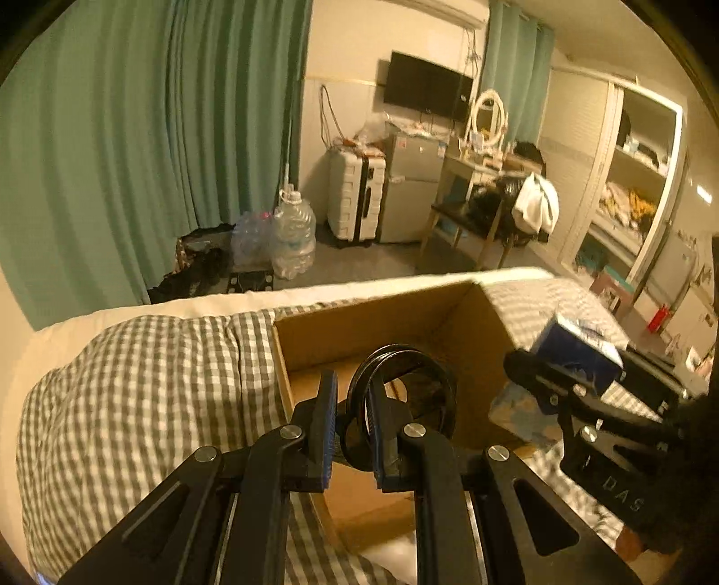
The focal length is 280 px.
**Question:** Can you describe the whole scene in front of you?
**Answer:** I'm looking at a bedroom where an open cardboard box sits on a bed with checked bedding, and black gripper jaws are holding a black ring-shaped item over the box. Another black gripper on the right holds a blue and white package. Behind the bed are green curtains, a suitcase, a small fridge, a wall-mounted screen, a dressing table with a mirror and an open wardrobe.

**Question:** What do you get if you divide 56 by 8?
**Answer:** 56 divided by 8 is 7.

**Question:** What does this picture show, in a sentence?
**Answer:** It shows two black grippers holding items at an open cardboard box on a checked bed, with a lived-in bedroom in the background.

**Question:** the depth at the open cardboard box near (x=360, y=324)? Round it. Tell me briefly.
**Answer:** 26 centimetres, roughly.

